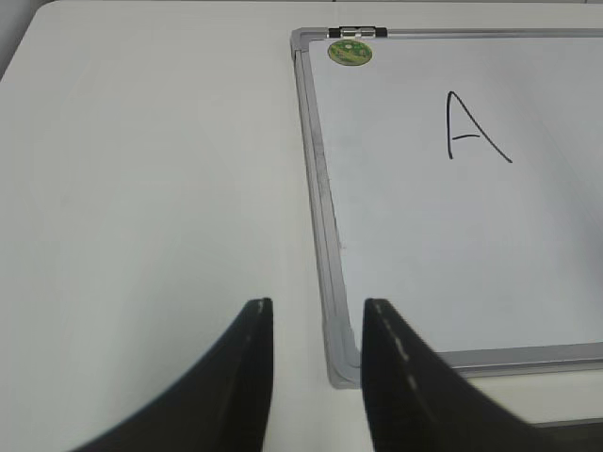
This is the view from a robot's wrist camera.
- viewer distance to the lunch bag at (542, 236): no lunch bag visible
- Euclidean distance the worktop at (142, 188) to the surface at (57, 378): 0.169 m
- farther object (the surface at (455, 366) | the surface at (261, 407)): the surface at (455, 366)
